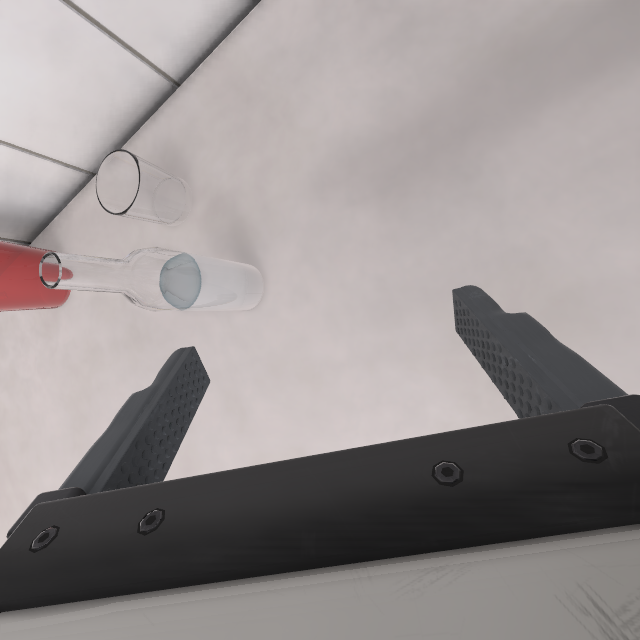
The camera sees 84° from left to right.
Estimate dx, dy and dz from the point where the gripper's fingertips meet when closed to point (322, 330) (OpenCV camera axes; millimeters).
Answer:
(2, 5, 280)

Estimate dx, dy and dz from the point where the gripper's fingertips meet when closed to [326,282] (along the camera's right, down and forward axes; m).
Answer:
(0.006, -0.053, 0.276)

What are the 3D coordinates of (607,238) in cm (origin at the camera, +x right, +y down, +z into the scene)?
(25.9, -7.4, 31.8)

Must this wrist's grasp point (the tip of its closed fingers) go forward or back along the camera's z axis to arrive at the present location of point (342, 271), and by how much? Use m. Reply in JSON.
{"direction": "forward", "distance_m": 0.267}

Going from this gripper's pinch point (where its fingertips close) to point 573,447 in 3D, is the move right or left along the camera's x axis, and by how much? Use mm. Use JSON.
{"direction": "right", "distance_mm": 37}

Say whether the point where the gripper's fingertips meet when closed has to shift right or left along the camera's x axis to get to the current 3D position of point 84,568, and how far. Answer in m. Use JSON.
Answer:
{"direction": "left", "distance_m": 0.039}

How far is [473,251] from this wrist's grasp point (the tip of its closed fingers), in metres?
0.273

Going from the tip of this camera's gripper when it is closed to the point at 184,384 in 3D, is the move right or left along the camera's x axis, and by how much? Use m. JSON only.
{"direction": "left", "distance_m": 0.054}

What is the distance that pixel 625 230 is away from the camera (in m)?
0.312

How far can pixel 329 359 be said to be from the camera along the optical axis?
16.92 inches

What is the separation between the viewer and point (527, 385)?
0.295ft

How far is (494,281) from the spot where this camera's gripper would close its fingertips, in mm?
272

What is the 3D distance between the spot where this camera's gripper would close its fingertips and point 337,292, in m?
0.274

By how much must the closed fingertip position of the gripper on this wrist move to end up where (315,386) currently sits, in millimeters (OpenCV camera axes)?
(-7, 75, 286)

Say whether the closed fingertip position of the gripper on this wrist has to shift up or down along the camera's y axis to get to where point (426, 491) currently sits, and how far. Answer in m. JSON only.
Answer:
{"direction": "down", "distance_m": 0.018}

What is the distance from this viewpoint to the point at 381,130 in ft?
1.297

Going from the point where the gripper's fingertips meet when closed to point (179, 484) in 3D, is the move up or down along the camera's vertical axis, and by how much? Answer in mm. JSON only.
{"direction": "down", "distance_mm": 23}

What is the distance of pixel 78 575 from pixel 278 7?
58.0 cm

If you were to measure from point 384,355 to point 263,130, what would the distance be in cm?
32.6

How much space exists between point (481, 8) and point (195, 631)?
0.498m
